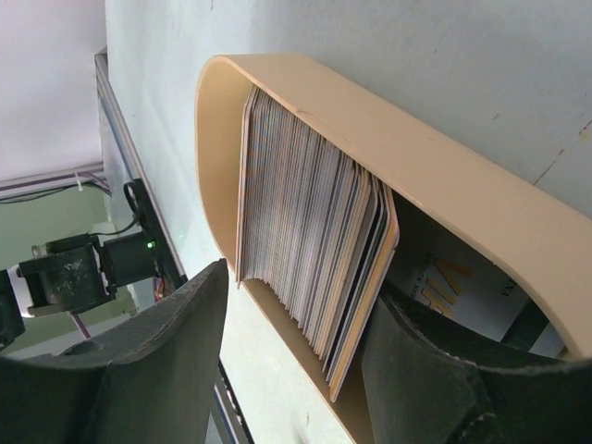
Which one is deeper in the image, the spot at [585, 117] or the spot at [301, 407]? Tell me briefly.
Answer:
Looks like the spot at [301, 407].
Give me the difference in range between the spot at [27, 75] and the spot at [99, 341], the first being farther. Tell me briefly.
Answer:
Just about 49.0 cm.
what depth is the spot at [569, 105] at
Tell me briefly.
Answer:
Approximately 9.9 cm.
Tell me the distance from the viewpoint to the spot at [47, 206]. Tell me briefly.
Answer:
It's roughly 81.5 cm from the lens.
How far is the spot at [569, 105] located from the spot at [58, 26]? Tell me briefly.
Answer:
They're about 62.0 cm apart.
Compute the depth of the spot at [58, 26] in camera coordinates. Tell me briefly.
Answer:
Roughly 52.5 cm from the viewpoint.
